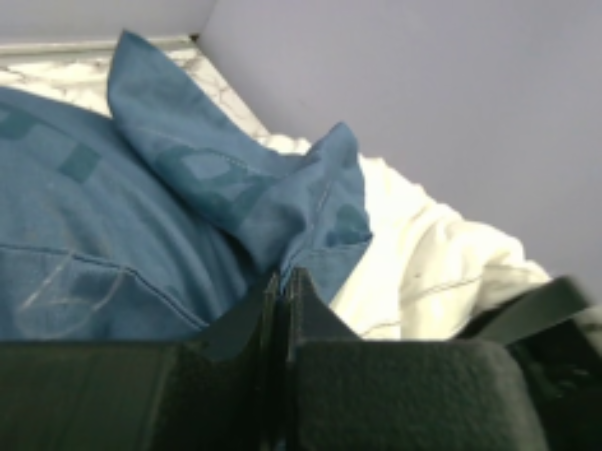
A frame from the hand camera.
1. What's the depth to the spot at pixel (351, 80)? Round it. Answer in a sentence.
The distance from the camera to the spot at pixel (351, 80) is 65 cm.
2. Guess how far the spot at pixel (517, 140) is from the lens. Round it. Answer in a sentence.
Relative to the camera, the spot at pixel (517, 140) sits at a depth of 56 cm.
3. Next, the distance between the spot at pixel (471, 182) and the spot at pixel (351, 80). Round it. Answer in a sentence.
The actual distance between the spot at pixel (471, 182) and the spot at pixel (351, 80) is close to 27 cm.
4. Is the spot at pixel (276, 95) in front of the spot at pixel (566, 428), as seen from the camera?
No
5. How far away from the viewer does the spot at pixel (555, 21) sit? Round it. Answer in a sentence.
The z-distance from the camera to the spot at pixel (555, 21) is 48 cm.
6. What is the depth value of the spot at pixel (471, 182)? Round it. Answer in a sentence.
The distance between the lens and the spot at pixel (471, 182) is 62 cm.
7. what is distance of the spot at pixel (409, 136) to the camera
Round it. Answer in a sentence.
The spot at pixel (409, 136) appears at a camera distance of 64 cm.
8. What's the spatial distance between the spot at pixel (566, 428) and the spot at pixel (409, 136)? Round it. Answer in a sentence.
The 3D distance between the spot at pixel (566, 428) and the spot at pixel (409, 136) comes to 51 cm.
